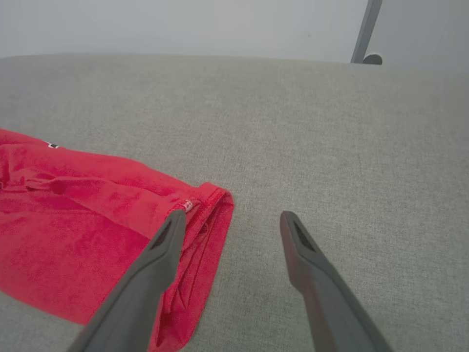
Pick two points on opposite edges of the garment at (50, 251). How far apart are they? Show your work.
Physical span ≈ 13.6 cm
Edges: (34, 306), (80, 152)
Span in the image = √((80 − 34)² + (306 − 152)²) = 161 px
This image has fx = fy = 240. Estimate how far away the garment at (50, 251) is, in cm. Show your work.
Depth = focal length × physical span / span in the image = 240 × 13.6 / 161 = 20.3 cm
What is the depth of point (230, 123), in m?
0.274
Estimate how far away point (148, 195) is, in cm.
17.6
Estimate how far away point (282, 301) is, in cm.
17.2
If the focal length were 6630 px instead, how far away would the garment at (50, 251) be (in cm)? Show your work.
Depth = focal length × physical span / span in the image = 6630 × 13.6 / 161 = 560.0 cm
